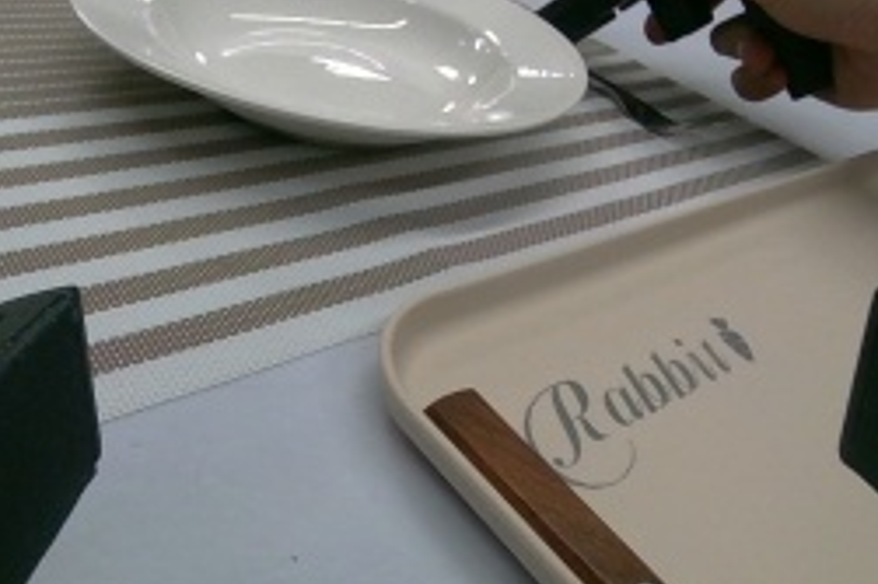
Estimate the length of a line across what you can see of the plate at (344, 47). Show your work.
Actual size ≈ 19.8 cm
Opposite edges: (71, 2), (582, 87)
Size in the image = sqrt((582 - 71)^2 + (87 - 2)^2) = 518 px
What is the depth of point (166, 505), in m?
0.159
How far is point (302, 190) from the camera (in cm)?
26.8
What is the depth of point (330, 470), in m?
0.174
